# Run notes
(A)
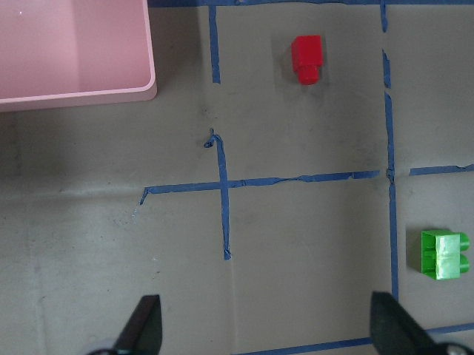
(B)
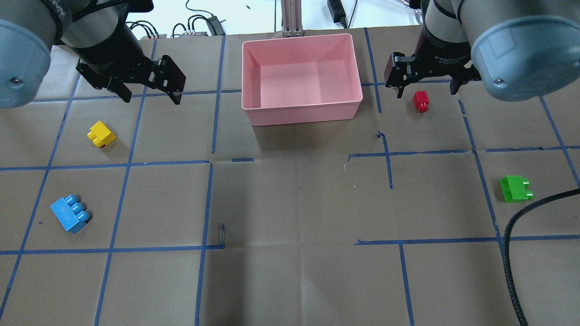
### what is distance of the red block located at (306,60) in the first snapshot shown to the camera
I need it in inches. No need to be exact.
17 inches.

